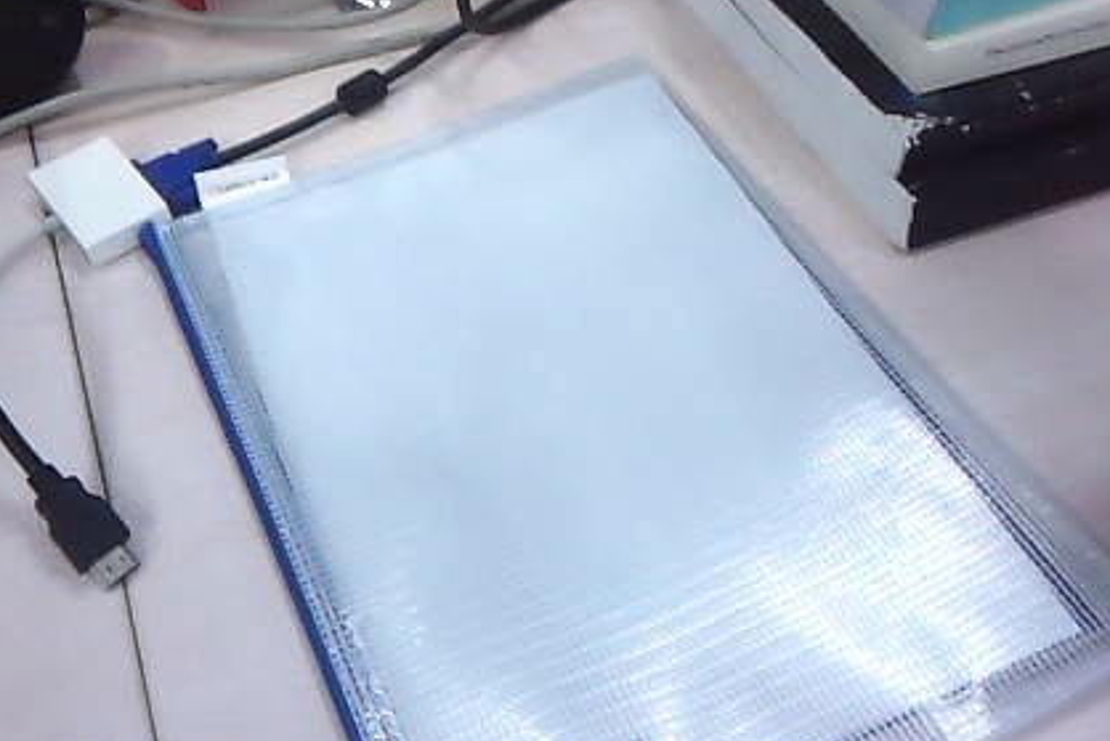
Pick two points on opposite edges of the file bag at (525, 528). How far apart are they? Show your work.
Actual size ≈ 24.4 cm
Edges: (300, 620), (925, 367)
Size in the image = √((925 − 300)² + (620 − 367)²) = 674 px
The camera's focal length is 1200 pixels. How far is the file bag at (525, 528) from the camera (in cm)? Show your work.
Distance = focal length × actual size ÷ size in the image = 1200 × 24.4 ÷ 674 = 43.4 cm
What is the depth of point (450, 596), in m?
0.39
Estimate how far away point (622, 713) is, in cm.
36.5
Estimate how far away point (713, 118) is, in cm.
55.3
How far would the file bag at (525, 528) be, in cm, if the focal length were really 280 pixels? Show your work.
Distance = focal length × actual size ÷ size in the image = 280 × 24.4 ÷ 674 = 10.1 cm
